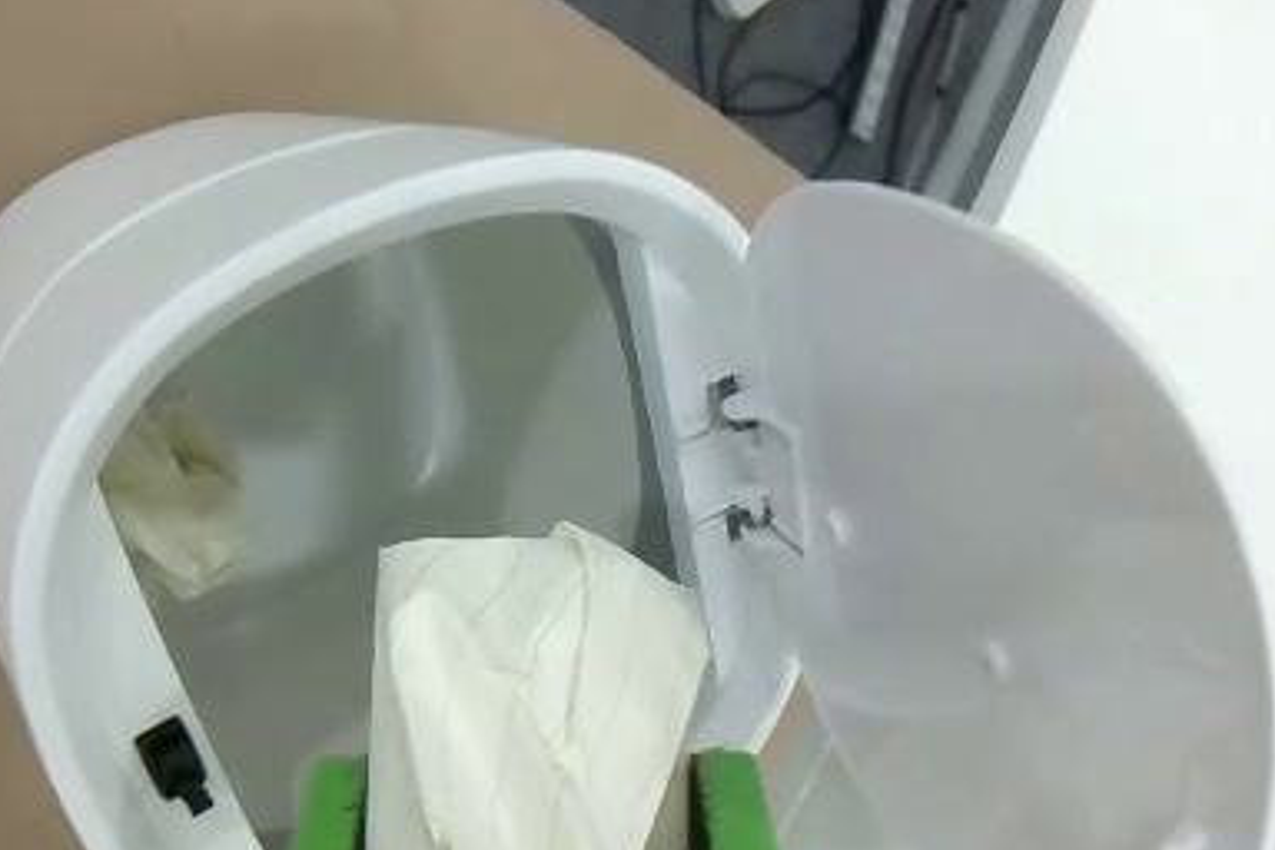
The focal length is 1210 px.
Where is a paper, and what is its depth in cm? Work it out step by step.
Position in the image: (539, 662)
Edge pixels: (369, 775), (667, 789)
Size in the image = √((667 - 369)² + (789 - 775)²) = 298 px
True size ≈ 3.3 cm
Distance = focal length · true size / size in the image = 1210 · 3.3 / 298 = 13.4 cm
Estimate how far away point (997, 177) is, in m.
0.440
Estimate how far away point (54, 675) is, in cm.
14.4
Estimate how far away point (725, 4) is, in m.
1.361
